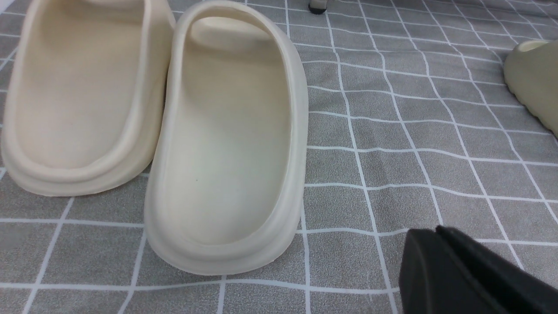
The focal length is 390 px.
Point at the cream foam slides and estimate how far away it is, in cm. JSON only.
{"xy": [227, 140], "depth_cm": 26.5}
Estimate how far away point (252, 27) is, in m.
0.315
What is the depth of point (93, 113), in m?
0.263
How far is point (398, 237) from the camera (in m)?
0.252
